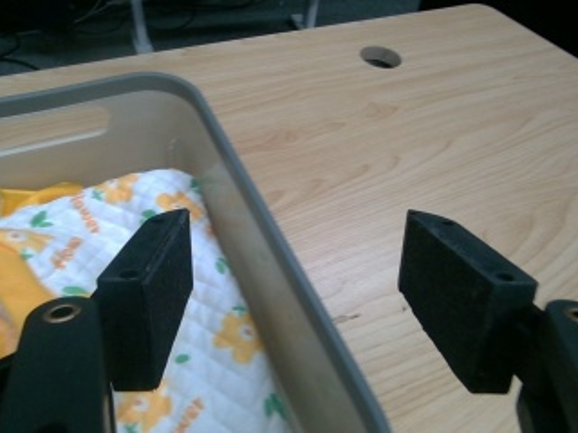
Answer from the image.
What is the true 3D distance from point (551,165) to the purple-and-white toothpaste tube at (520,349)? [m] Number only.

not in view

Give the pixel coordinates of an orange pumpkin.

orange pumpkin not visible

How far is point (382,397) away from point (51,163)? [m] Number only.

0.26

what depth is the cloth at (102,224) at
[m] Number only.

0.23

